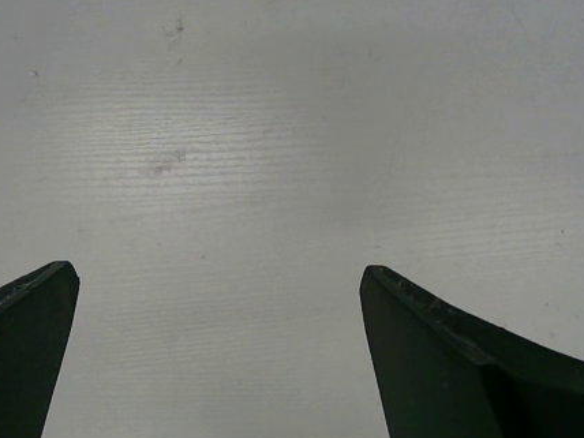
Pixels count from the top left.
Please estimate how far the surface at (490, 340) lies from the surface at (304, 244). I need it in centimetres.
about 22.5 cm

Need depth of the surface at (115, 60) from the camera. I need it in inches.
about 12.7 in

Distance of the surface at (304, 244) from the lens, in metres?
about 0.317 m

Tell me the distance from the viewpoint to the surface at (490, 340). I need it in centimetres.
about 9.4 cm

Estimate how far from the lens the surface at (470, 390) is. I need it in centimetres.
about 8.6 cm

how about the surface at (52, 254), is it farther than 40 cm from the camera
no

